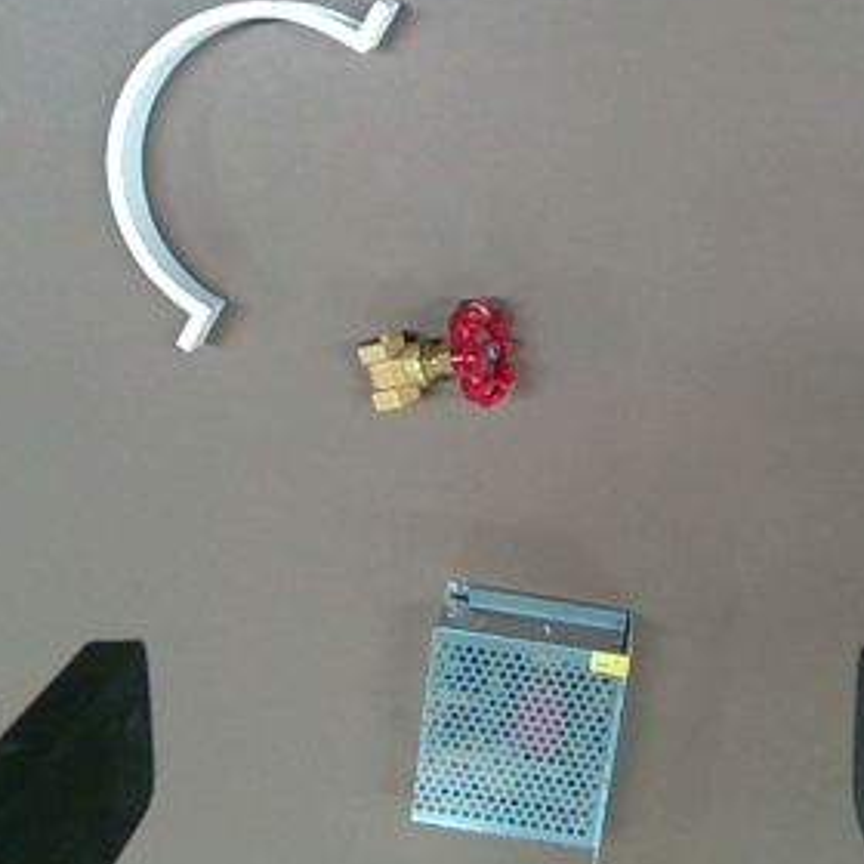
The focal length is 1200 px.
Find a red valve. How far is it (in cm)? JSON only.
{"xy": [482, 340], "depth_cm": 56.9}
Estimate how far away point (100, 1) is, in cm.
58.8
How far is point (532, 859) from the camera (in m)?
0.65
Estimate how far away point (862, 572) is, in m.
0.61
